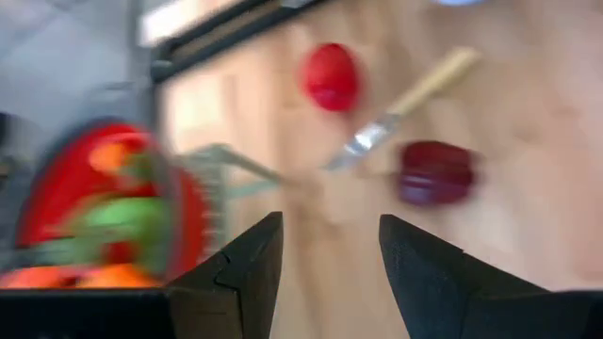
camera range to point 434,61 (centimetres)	37
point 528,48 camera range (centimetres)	33
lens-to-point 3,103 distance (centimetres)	261
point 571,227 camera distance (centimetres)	28
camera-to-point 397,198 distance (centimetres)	35
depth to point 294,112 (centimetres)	43
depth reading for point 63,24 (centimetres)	253
